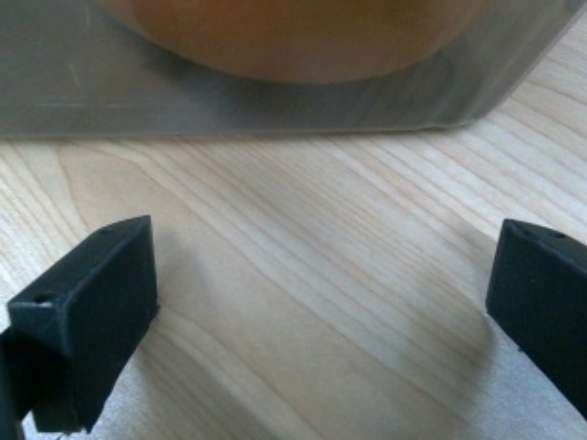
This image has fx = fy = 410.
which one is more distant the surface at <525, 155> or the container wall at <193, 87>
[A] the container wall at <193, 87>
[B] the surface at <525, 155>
B
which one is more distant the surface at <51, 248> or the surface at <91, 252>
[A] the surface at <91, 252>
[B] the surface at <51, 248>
B
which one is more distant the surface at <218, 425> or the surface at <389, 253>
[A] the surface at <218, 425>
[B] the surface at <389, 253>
B
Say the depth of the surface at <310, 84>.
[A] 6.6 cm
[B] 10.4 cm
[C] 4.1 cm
B
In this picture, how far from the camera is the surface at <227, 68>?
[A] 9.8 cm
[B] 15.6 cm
A
